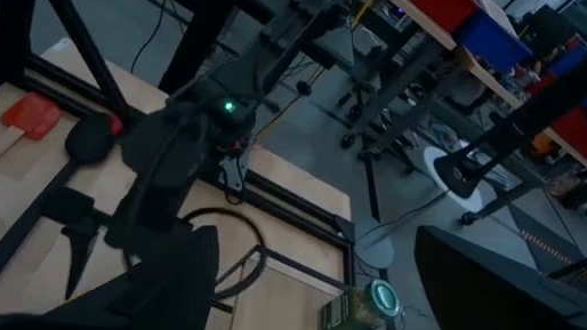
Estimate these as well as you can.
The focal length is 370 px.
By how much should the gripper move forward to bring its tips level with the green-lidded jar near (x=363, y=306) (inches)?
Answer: Roughly 10 in ahead of the tips.
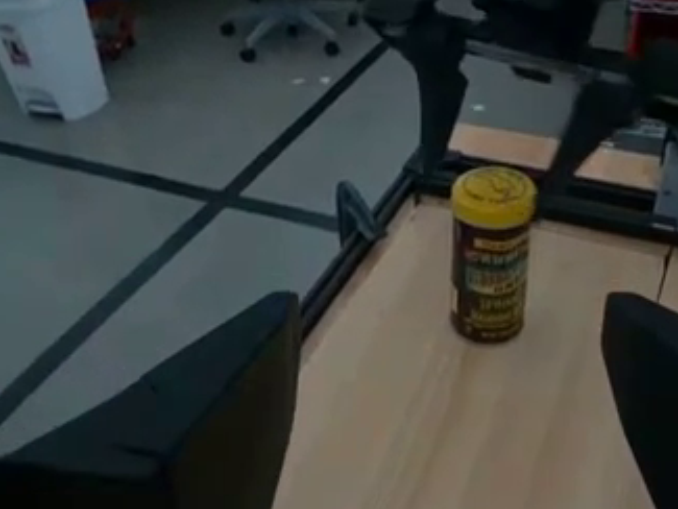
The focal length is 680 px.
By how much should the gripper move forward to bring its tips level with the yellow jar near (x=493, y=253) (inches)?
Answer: Roughly 11 in ahead of the tips.
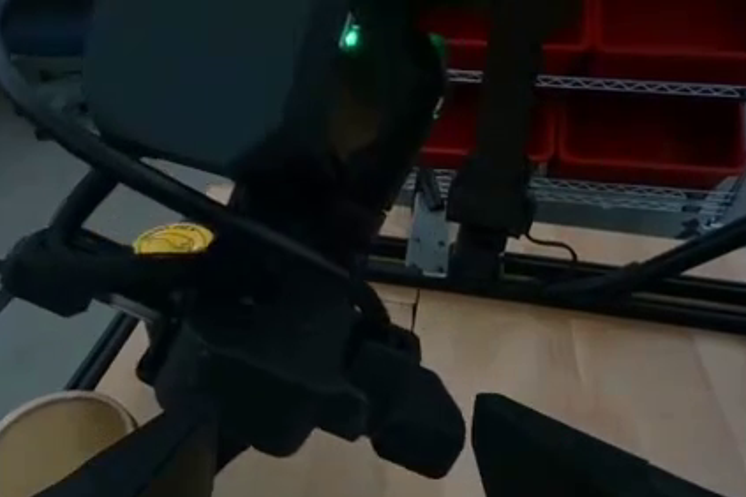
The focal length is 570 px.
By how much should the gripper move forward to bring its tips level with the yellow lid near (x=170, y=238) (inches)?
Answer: Roughly 9 in ahead of the tips.
